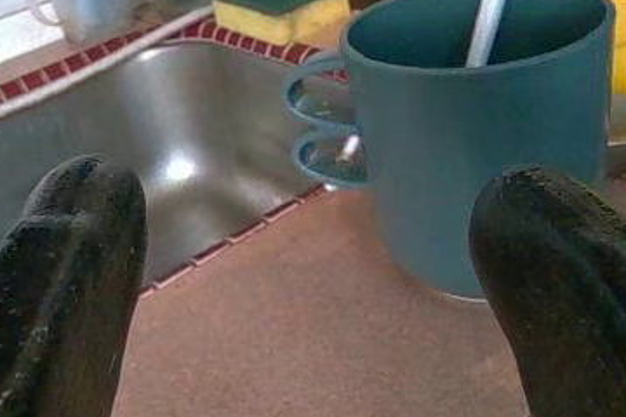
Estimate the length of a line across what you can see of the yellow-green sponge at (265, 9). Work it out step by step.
Actual size ≈ 11.0 cm
Edges: (214, 9), (348, 9)
Size in the image = 348 - 214 = 134 px
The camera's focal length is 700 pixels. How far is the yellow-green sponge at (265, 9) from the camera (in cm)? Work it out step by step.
Distance = focal length × actual size / size in the image = 700 × 11.0 / 134 = 57.5 cm
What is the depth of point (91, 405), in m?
0.073
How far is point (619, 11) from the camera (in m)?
0.260
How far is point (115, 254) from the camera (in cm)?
8.6
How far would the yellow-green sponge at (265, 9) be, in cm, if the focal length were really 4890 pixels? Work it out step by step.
Distance = focal length × actual size / size in the image = 4890 × 11.0 / 134 = 401.4 cm
